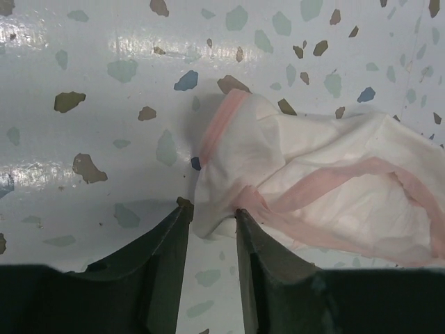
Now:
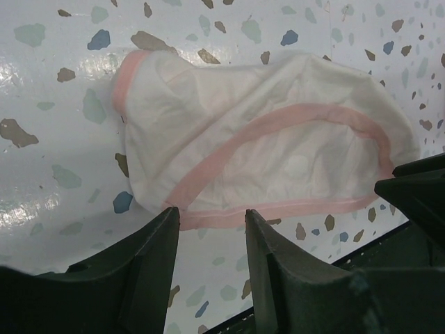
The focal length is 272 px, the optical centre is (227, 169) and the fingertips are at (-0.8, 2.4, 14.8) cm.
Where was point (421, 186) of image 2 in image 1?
out of view
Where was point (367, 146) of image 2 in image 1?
[419, 214]
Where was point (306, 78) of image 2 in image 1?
[378, 137]
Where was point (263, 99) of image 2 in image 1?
[337, 152]
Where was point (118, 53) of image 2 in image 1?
[202, 96]
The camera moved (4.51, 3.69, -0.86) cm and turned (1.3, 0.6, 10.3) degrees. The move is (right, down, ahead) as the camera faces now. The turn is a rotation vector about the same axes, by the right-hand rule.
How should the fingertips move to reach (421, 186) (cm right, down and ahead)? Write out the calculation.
In image 1: out of view, so can't triangulate
Depth by eye ≈ 20.1 cm
Right of the camera ≈ 14.6 cm
Down from the camera ≈ 1.3 cm
From the fingertips = (right, down, depth) - fingertips = (14.6, 1.3, 20.1) - (-0.8, 2.4, 14.8) = (15.4, -1.1, 5.3) cm
Between the fingers? no
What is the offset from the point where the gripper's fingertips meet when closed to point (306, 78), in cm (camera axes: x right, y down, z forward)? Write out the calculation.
In image 1: (378, 137)
Lens distortion: small
Without the rotation = (378, 137) rotated by (-1.3, -0.6, -10.3) degrees = (366, 117)
Disparity in x = 366 - 306 = 60 px
Pixels from centre = 366 - 227 = 139 px
Depth = (focal length * move right - pixels from centre * move ahead) / disparity = (272 * 4.51 - 139 * (-0.86)) / 60 = (1226.72 - (-119.54)) / 60 = 1346.26 / 60 = 22.4 cm
Right of the camera ≈ 6.7 cm
Down from the camera ≈ -7.5 cm
From the fingertips = (right, down, depth) - fingertips = (6.7, -7.5, 22.4) - (-0.8, 2.4, 14.8) = (7.5, -9.9, 7.6) cm
Between the fingers? no
